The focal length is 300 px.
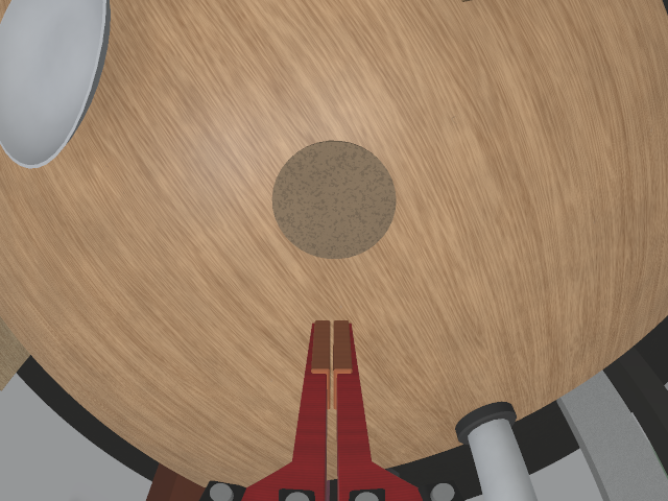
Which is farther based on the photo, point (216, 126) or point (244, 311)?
point (244, 311)

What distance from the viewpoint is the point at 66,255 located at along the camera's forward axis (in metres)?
0.23

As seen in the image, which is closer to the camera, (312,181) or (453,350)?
(312,181)

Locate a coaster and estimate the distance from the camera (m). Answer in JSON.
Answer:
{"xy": [334, 199], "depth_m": 0.198}

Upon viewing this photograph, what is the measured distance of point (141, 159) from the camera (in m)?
0.19

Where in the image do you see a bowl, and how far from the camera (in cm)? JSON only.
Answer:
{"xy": [61, 79], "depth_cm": 14.6}

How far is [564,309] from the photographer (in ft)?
0.81

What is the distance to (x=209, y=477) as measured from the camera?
0.48m

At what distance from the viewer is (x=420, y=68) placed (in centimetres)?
16.0

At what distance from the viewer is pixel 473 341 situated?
0.26 meters

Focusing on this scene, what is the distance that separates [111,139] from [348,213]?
200 millimetres

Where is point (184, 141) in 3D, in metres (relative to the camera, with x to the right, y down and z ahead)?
(-0.107, -0.078, 0.183)

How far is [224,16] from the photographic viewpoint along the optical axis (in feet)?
0.47

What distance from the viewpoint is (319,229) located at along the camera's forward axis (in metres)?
0.21

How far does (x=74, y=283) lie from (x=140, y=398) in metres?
0.20

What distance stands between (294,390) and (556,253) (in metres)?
0.30

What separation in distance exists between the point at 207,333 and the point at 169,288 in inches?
2.28

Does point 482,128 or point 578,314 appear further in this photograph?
point 578,314

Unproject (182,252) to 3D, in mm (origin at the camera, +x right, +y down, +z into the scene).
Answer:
(-126, 1, 223)
